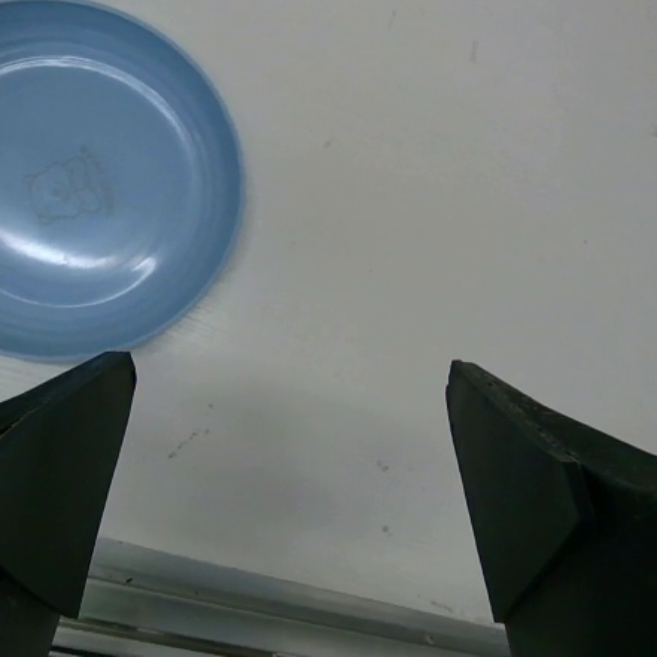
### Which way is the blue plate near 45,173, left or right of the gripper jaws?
The blue plate near 45,173? left.

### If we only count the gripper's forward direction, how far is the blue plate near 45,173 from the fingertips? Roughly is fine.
Roughly 18 cm ahead of the tips.

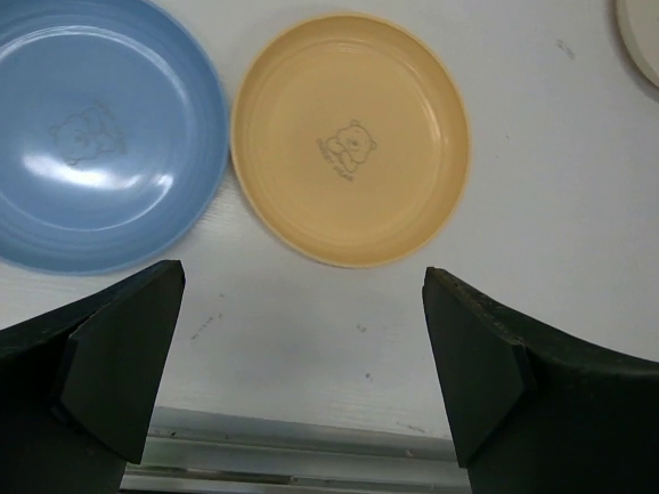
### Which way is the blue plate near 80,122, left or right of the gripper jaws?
The blue plate near 80,122? left.

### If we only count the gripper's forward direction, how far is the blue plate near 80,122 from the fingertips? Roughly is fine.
Roughly 17 cm ahead of the tips.

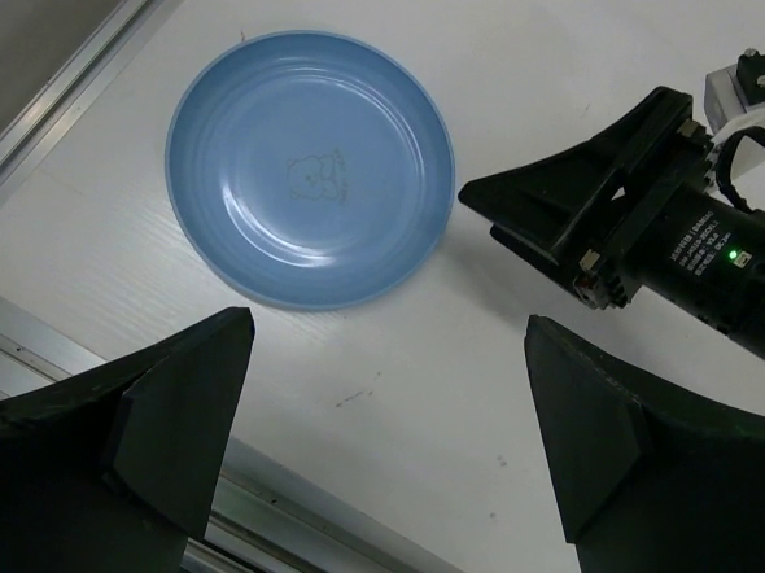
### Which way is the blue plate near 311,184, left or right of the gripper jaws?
The blue plate near 311,184? left.

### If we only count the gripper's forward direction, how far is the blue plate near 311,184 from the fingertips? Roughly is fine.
Roughly 20 cm ahead of the tips.

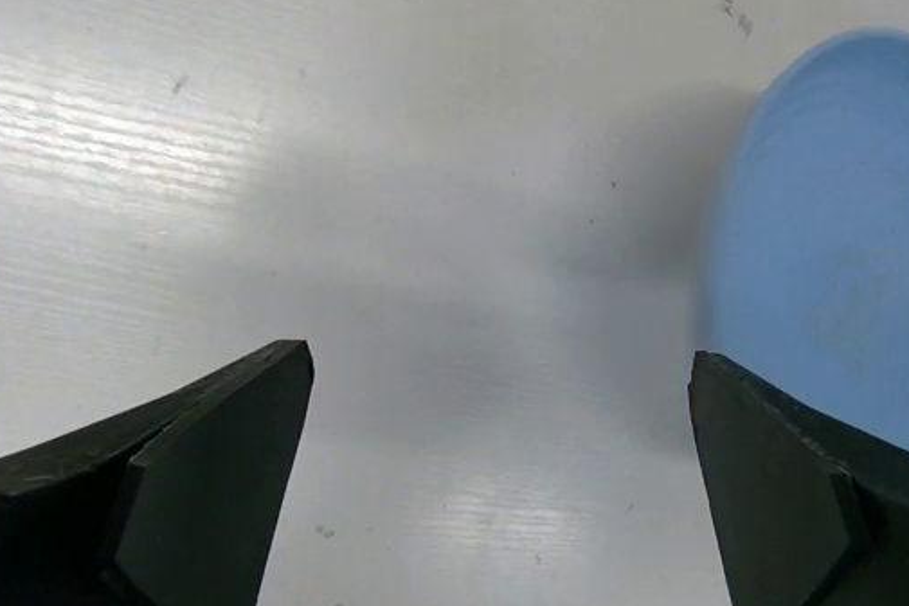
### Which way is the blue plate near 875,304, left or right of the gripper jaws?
The blue plate near 875,304? right.

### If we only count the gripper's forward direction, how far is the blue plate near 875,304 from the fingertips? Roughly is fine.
Roughly 9 cm ahead of the tips.

